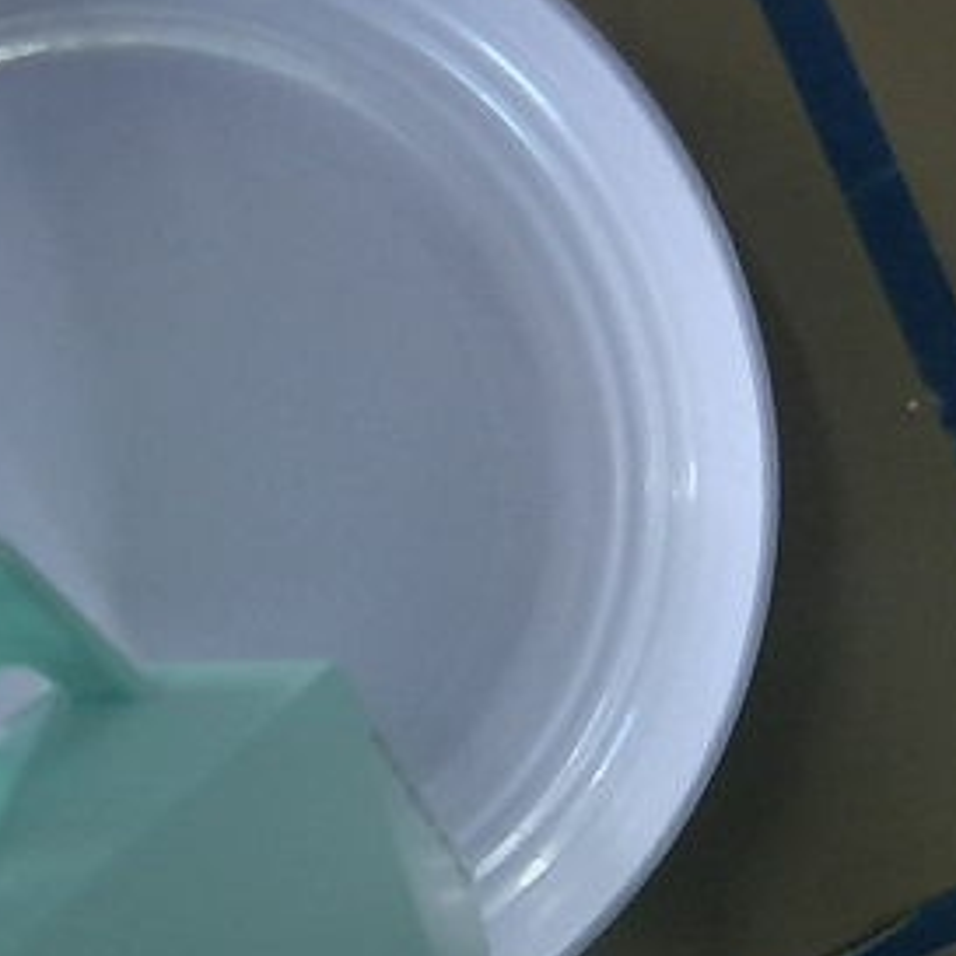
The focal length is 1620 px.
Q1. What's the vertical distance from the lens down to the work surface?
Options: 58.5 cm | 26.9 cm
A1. 26.9 cm

